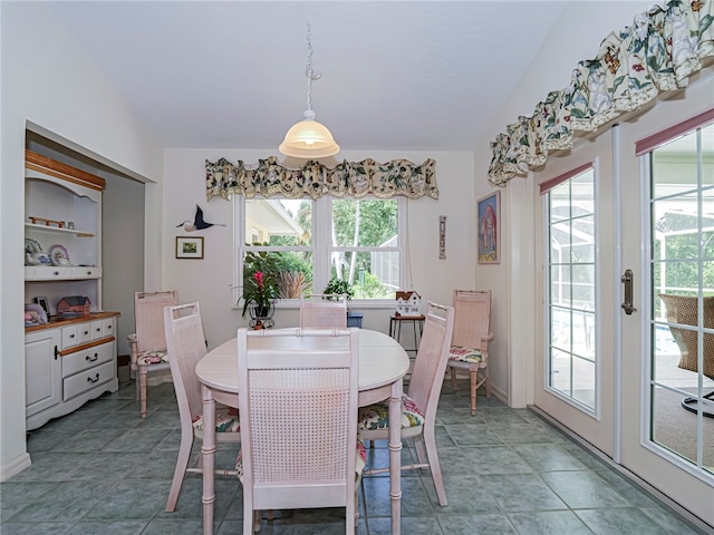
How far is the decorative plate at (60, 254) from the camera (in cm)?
352.9
